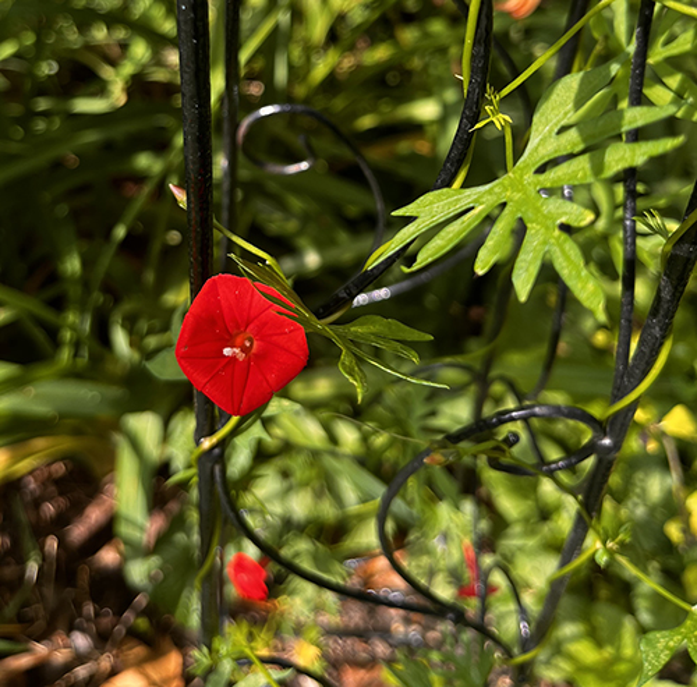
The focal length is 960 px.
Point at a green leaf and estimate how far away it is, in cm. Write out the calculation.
Location: (524, 187)
Edges: (413, 268), (675, 106)
Apparent size = √((675 − 413)² + (268 − 106)²) = 308 px
True size ≈ 6.7 cm
Distance = focal length × true size ÷ apparent size = 960 × 6.7 ÷ 308 = 20.9 cm
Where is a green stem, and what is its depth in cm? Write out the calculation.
Location: (643, 383)
Edges: (607, 418), (672, 335)
Apparent size = √((672 − 607)² + (418 − 335)²) = 105 px
True size ≈ 2.7 cm
Distance = focal length × true size ÷ apparent size = 960 × 2.7 ÷ 105 = 24.7 cm
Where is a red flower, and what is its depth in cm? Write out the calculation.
Location: (239, 344)
Edges: (213, 278), (262, 404)
Apparent size = √((262 − 213)² + (404 − 278)²) = 135 px
True size ≈ 3.2 cm
Distance = focal length × true size ÷ apparent size = 960 × 3.2 ÷ 135 = 22.8 cm
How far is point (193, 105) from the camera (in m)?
0.209
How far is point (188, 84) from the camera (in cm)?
20.6
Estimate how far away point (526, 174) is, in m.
0.214
